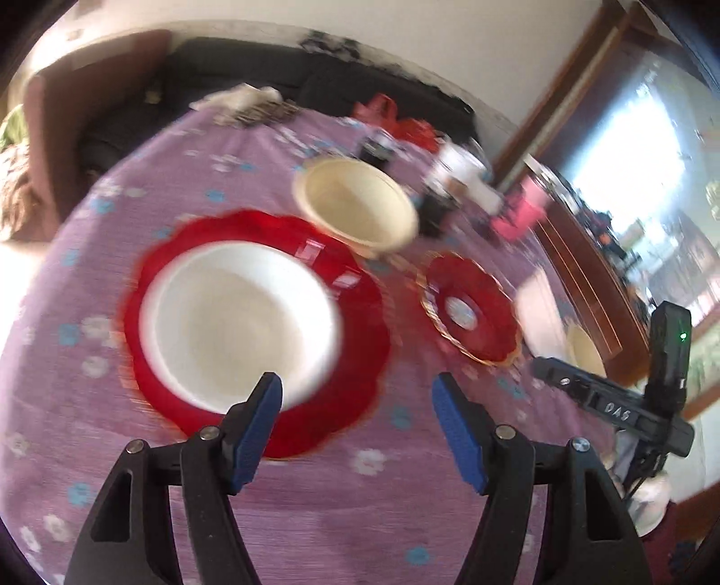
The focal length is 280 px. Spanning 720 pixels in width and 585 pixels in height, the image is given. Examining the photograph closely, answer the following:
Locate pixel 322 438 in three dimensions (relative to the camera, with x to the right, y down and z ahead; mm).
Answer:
(-20, 76, 143)

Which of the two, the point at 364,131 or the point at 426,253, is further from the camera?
the point at 364,131

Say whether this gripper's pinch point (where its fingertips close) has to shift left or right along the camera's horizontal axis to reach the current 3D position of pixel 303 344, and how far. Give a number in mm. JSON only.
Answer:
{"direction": "left", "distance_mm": 40}

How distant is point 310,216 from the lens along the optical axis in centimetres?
25.7

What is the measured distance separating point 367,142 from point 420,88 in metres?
1.271

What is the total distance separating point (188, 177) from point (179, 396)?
0.286m

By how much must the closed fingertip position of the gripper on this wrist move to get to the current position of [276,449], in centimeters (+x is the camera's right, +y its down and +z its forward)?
(-4.4, 4.4, 0.0)

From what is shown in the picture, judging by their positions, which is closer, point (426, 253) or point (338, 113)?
point (426, 253)

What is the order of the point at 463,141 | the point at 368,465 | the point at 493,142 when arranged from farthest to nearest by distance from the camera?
the point at 493,142
the point at 463,141
the point at 368,465

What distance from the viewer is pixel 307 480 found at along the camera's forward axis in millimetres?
164

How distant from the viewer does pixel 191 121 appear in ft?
1.174

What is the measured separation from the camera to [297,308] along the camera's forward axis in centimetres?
21.3

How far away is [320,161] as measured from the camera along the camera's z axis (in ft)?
0.972

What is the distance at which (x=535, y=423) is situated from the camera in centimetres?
27.5

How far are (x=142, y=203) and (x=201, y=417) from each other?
10.06 inches

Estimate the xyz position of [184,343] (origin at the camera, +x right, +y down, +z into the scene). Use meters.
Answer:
(-0.115, 0.026, 0.157)

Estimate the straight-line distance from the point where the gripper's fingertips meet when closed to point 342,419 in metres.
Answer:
0.043

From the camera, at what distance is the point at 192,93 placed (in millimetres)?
896

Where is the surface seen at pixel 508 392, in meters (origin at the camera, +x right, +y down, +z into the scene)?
(0.182, 0.106, 0.286)

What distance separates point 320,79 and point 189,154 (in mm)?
1136

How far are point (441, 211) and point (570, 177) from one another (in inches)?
60.68

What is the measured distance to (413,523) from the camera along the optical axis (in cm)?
16.7

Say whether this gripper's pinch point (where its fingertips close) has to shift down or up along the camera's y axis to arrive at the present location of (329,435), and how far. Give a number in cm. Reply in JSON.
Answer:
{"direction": "down", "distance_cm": 4.1}

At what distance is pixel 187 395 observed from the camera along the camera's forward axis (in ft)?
0.411

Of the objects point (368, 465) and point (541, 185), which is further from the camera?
point (541, 185)

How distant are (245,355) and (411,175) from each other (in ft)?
1.561

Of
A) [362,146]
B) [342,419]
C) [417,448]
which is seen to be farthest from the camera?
[362,146]
